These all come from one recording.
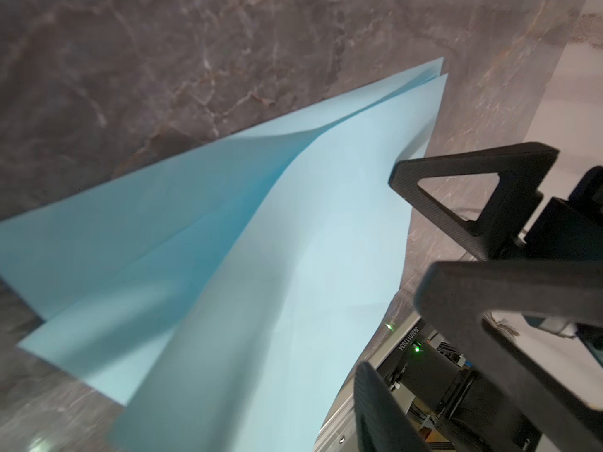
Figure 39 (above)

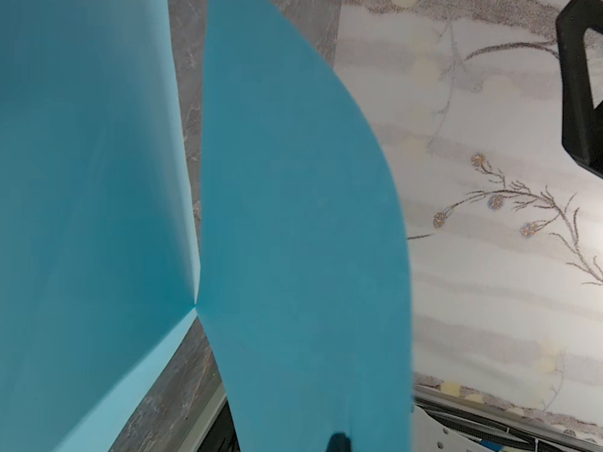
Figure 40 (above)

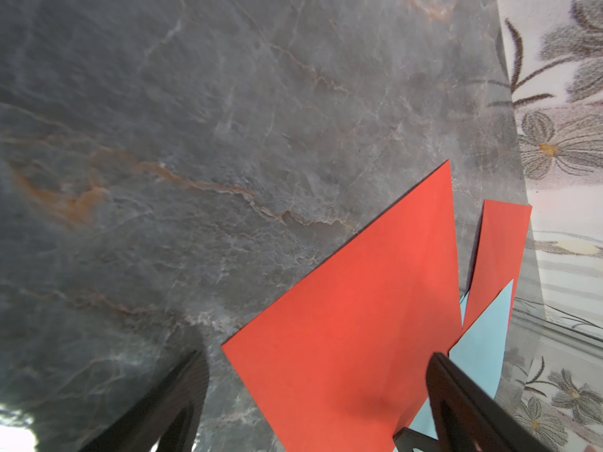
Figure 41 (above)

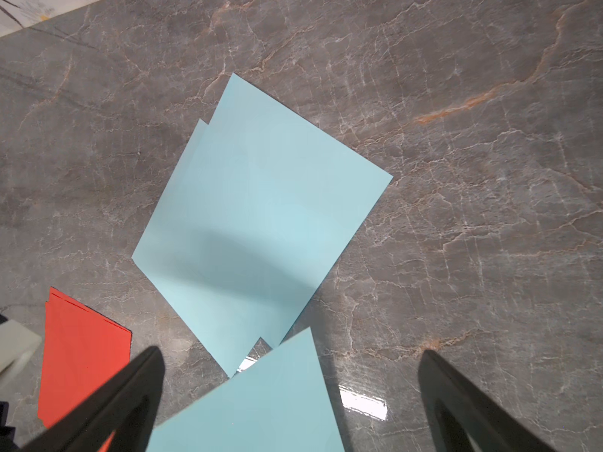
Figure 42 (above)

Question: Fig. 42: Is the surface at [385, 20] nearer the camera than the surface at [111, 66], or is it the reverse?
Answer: Looking at the surface at [385, 20] and the surface at [111, 66], what sits nearer the lens is the surface at [385, 20].

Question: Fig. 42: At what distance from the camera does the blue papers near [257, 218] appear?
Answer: The depth of the blue papers near [257, 218] is 256 millimetres.

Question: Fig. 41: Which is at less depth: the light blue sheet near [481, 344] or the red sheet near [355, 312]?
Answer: From the camera's viewpoint, the closer of the light blue sheet near [481, 344] and the red sheet near [355, 312] is the red sheet.

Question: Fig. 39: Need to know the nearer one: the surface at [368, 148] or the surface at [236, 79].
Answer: Comparing the surface at [368, 148] with the surface at [236, 79], the nearer to the camera is the surface at [236, 79].

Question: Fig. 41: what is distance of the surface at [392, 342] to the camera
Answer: The surface at [392, 342] lies at roughly 180 millimetres from the camera.

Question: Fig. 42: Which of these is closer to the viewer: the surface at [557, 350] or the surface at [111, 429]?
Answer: Between the surface at [557, 350] and the surface at [111, 429], the one that comes first in depth is the surface at [111, 429].

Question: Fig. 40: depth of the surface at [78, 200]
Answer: The surface at [78, 200] lies at roughly 157 millimetres from the camera.

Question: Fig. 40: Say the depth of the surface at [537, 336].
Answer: The depth of the surface at [537, 336] is 628 millimetres.

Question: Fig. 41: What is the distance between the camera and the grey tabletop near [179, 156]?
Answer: From where the picture was taken, the grey tabletop near [179, 156] is about 84 millimetres away.

